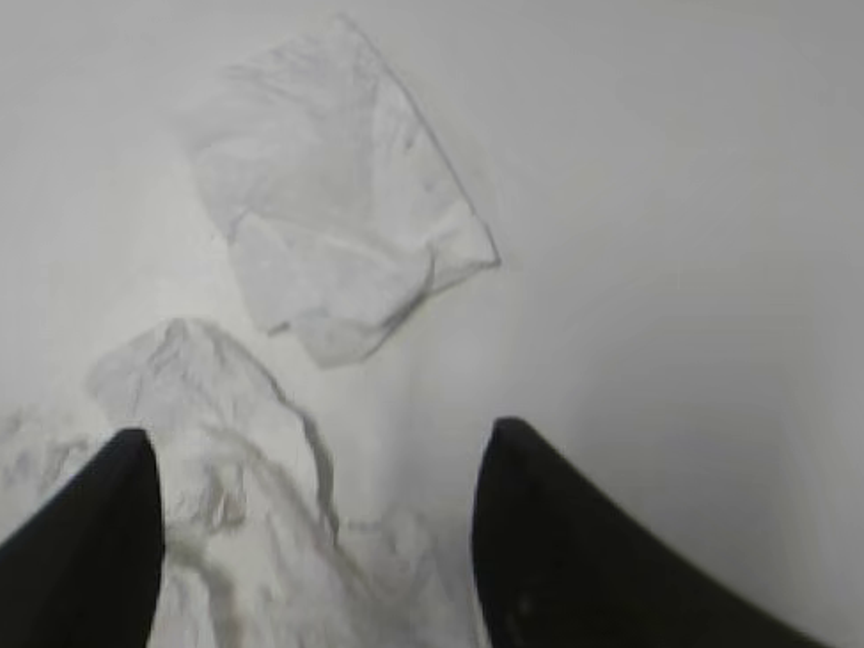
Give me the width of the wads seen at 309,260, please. 72mm
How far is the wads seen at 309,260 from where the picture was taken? 258mm
